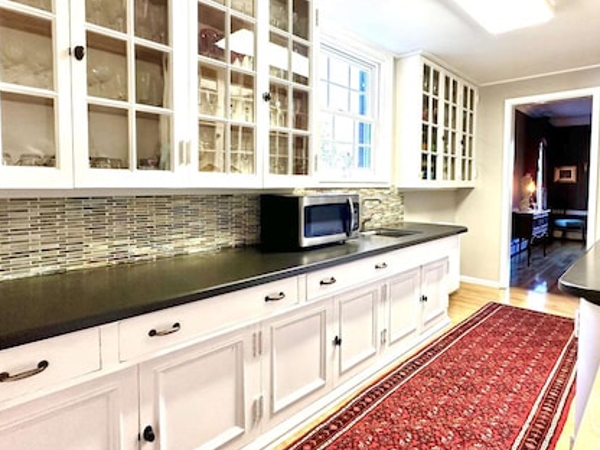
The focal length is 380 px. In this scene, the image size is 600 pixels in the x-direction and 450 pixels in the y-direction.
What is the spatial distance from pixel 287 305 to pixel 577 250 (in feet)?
22.8

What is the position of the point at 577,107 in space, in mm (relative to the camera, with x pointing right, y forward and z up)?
(4646, 5731, 1963)

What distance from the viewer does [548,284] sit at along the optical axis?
417cm

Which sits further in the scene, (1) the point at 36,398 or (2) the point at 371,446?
(2) the point at 371,446

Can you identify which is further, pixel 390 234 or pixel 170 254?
pixel 390 234

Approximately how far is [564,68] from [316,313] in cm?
354

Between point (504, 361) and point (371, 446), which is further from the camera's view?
point (504, 361)

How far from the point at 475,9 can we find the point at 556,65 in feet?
6.29

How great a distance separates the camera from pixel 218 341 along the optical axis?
1.50 m

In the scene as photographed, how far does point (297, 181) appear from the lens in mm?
2103

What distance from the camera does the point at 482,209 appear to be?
4.18 metres

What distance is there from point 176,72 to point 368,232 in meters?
1.87

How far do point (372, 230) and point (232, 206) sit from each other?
140cm

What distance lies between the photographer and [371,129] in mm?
3207

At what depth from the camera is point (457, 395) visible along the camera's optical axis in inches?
80.9

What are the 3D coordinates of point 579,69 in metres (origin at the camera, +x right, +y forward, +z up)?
(2.78, 3.39, 1.54)

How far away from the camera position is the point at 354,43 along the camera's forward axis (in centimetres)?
282

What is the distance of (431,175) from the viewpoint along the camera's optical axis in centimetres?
345

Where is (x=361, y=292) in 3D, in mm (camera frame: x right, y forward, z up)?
(363, 2155, -378)

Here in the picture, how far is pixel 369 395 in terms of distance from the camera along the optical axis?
2093 millimetres

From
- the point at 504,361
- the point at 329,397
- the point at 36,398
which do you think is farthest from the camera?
the point at 504,361

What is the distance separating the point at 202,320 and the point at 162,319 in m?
0.15

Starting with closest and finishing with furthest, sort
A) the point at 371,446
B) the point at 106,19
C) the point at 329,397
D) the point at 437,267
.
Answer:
1. the point at 106,19
2. the point at 371,446
3. the point at 329,397
4. the point at 437,267
